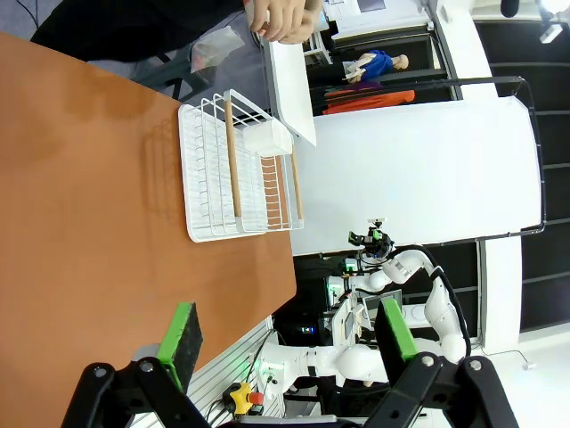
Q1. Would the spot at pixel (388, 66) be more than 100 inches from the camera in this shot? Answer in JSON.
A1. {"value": true}

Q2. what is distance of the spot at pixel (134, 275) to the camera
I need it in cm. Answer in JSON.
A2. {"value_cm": 50.4}

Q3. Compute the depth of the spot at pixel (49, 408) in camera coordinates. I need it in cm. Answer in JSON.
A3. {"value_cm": 29.0}

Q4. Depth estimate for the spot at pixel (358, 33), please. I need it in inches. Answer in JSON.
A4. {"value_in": 166.2}

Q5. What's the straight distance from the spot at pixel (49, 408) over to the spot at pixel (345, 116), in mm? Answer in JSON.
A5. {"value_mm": 1938}

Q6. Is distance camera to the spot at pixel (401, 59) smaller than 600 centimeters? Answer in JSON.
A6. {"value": true}

